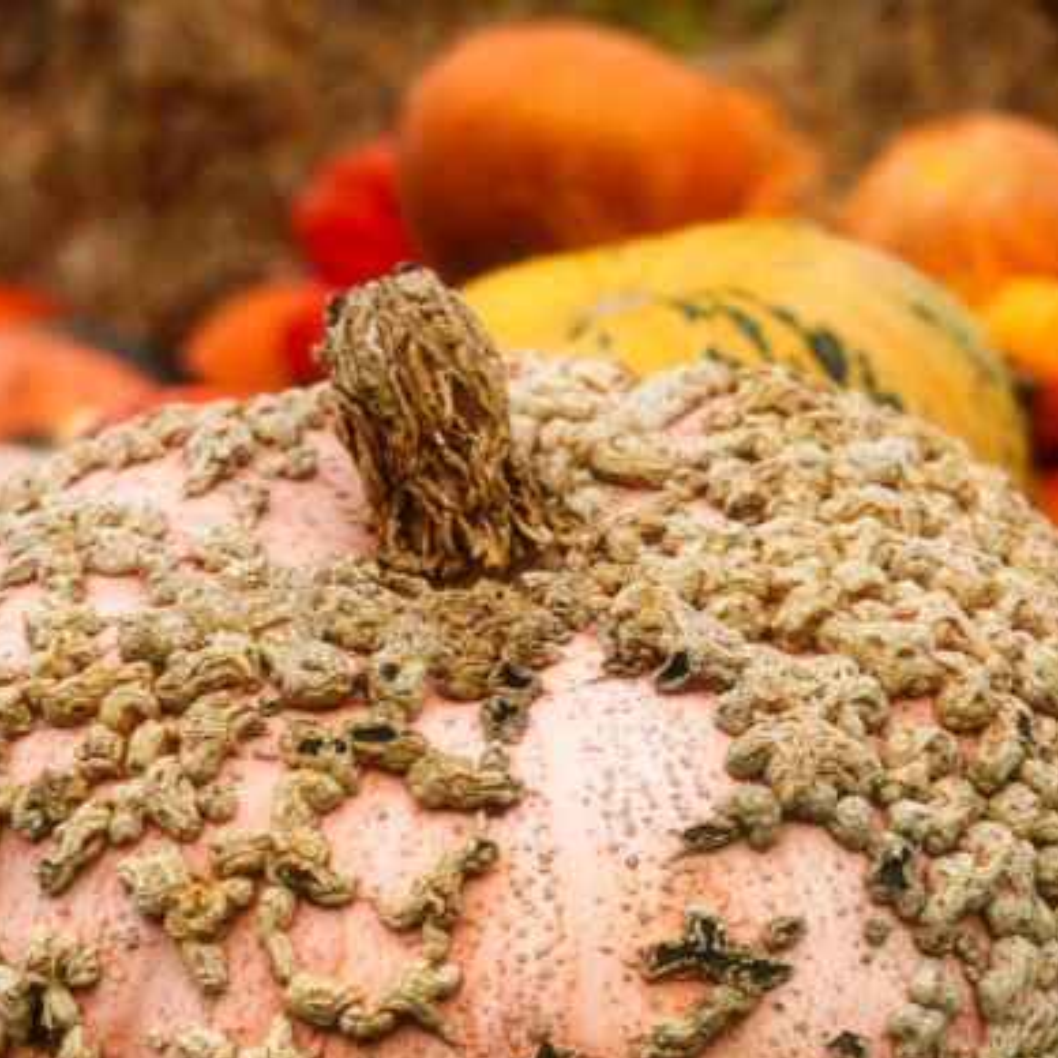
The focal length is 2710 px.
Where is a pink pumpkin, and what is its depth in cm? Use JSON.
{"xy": [519, 873], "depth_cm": 65.0}
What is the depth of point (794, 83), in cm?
155.4
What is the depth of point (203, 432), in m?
0.742
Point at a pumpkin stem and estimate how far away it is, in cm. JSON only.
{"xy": [432, 429], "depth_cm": 69.4}
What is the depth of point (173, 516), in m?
0.720
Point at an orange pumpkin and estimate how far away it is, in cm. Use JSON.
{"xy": [579, 145], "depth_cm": 125.4}
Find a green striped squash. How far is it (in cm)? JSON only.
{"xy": [770, 320], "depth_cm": 88.6}
